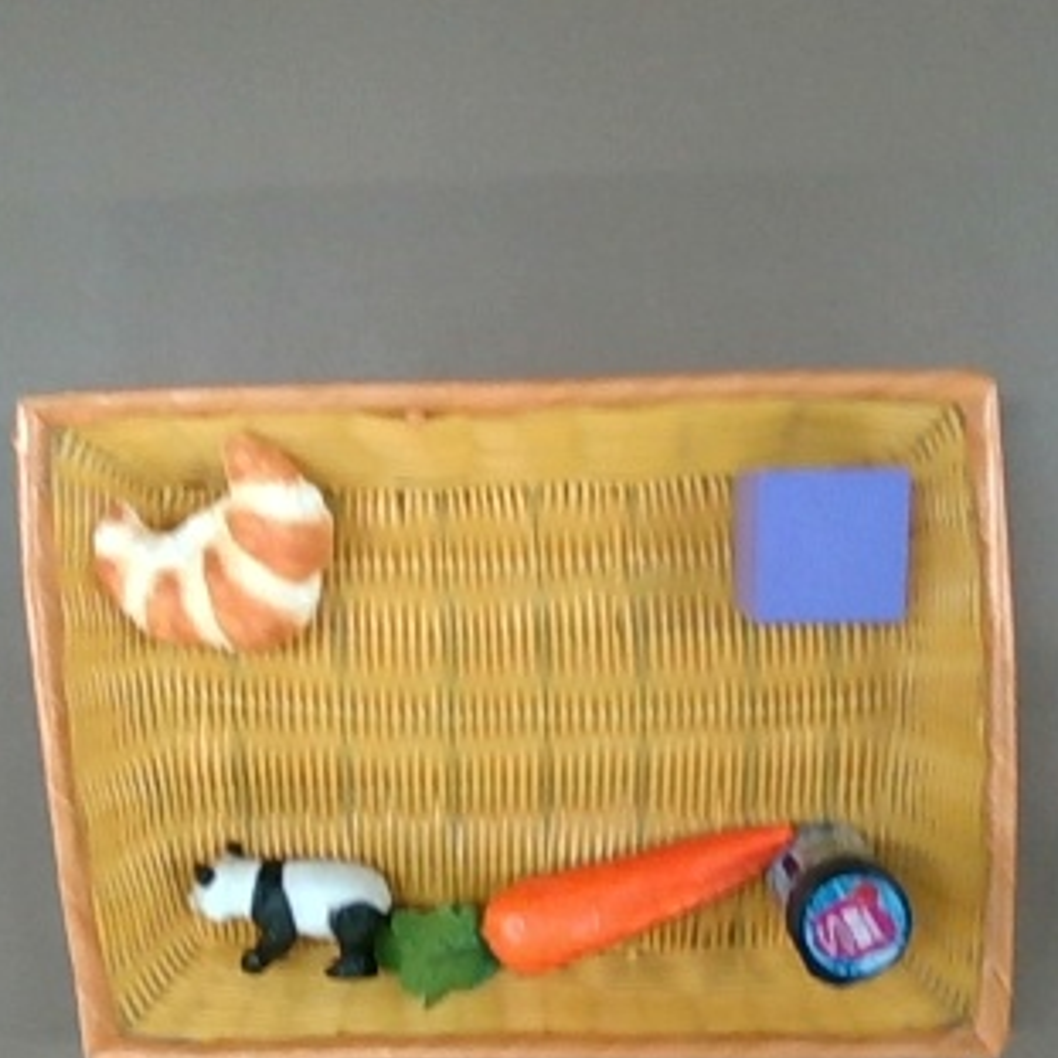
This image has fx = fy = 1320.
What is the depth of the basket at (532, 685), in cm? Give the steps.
Actual size: about 39.6 cm
Opposite edges: (42, 735), (1011, 714)
Size in the image = sqrt((1011 - 42)^2 + (735 - 714)^2) = 969 px
Distance = focal length * actual size / size in the image = 1320 * 39.6 / 969 = 53.9 cm
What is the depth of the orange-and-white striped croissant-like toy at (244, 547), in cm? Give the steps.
Actual size: about 9.7 cm
Opposite edges: (129, 616), (325, 500)
Size in the image = sqrt((325 - 129)^2 + (616 - 500)^2) = 228 px
Distance = focal length * actual size / size in the image = 1320 * 9.7 / 228 = 56.2 cm
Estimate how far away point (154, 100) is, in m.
0.574
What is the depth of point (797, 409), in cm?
53.1
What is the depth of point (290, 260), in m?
0.582
